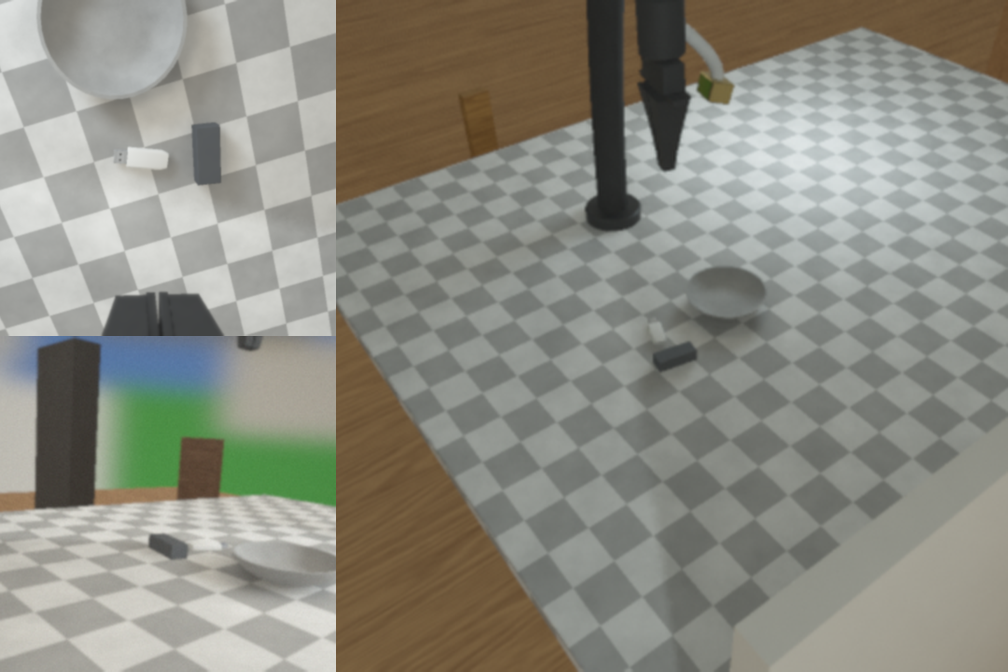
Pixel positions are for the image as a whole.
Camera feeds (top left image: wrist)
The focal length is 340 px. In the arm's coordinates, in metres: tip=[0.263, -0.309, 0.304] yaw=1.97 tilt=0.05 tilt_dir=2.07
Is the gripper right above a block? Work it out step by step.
Block: pixel (206, 153)
Where the gripper would land: (124, 131)
Offset right in the picture ~ 0.070 m
Offset up in the picture ~ -0.019 m
Picture right, in the arm's axes = (cos(yaw), sin(yaw)) = (cos(1.97), sin(1.97)) = (-0.389, 0.921)
Picture up, in the arm's axes = (-sin(yaw), cos(yaw)) = (-0.921, -0.389)
Move = offset right * picture right + offset up * picture up = 0.070 * (-0.389, 0.921) + (-0.019) * (-0.921, -0.389) = (-0.010, 0.072) m
Goal = tip + move = (0.263, -0.309) + (-0.010, 0.072) = (0.253, -0.237) m
Length of the move = sqrt((-0.010)**2 + 0.072**2) = 0.073 m
Lined up (within 0.02 m)? 0.073 >= 0.02, so no
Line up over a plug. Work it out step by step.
Plug: pixel (142, 158)
Where the gripper would land: (124, 131)
Offset right in the picture ~ 0.014 m
Offset up in the picture ~ -0.023 m
Picture right, in the arm's axes = (cos(yaw), sin(yaw)) = (cos(1.97), sin(1.97)) = (-0.389, 0.921)
Picture up, in the arm's axes = (-sin(yaw), cos(yaw)) = (-0.921, -0.389)
Move = offset right * picture right + offset up * picture up = 0.014 * (-0.389, 0.921) + (-0.023) * (-0.921, -0.389) = (0.016, 0.022) m
Goal = tip + move = (0.263, -0.309) + (0.016, 0.022) = (0.279, -0.287) m
Length of the move = sqrt(0.016**2 + 0.022**2) = 0.027 m
Already lined up (within 0.02 m)? 0.027 >= 0.02, so no
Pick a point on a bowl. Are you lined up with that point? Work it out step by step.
Bowl: pixel (112, 43)
Where the gripper would land: (124, 131)
Offset right in the picture ~ -0.008 m
Offset up in the picture ~ 0.074 m
Picture right, in the arm's axes = (cos(yaw), sin(yaw)) = (cos(1.97), sin(1.97)) = (-0.389, 0.921)
Picture up, in the arm's axes = (-sin(yaw), cos(yaw)) = (-0.921, -0.389)
Move = offset right * picture right + offset up * picture up = -0.008 * (-0.389, 0.921) + 0.074 * (-0.921, -0.389) = (-0.065, -0.036) m
Goal = tip + move = (0.263, -0.309) + (-0.065, -0.036) = (0.198, -0.345) m
Length of the move = sqrt((-0.065)**2 + (-0.036)**2) = 0.074 m
Lined up (within 0.02 m)? 0.074 >= 0.02, so no
